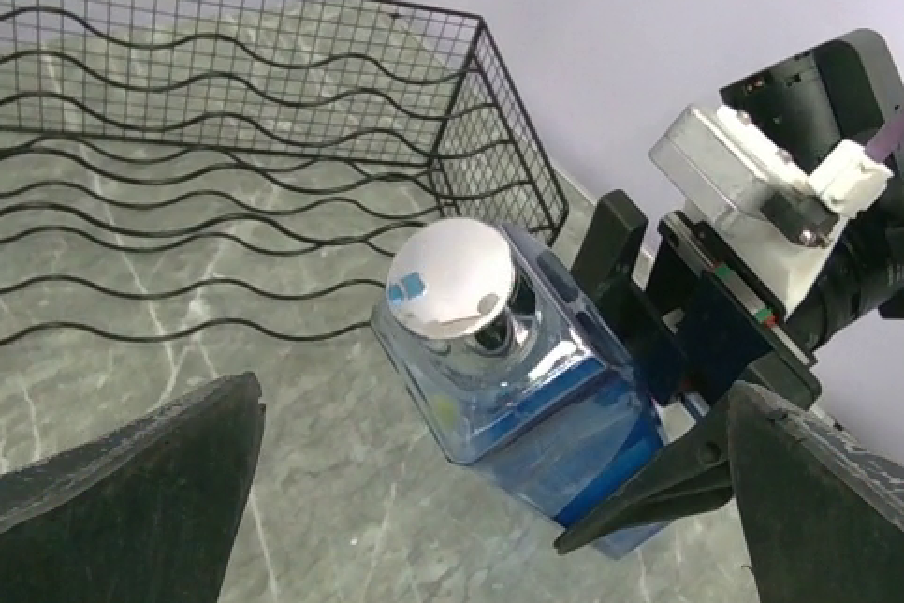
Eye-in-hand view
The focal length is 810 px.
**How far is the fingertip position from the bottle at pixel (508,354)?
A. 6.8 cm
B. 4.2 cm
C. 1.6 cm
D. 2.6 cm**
A.

